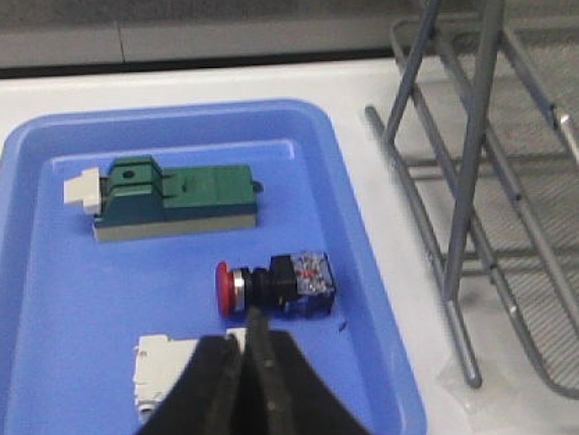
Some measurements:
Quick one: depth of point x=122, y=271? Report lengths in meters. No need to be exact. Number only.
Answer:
0.47
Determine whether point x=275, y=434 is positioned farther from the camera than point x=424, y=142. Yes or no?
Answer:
no
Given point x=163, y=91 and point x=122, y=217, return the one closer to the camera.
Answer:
point x=122, y=217
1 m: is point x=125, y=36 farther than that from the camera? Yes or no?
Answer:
no
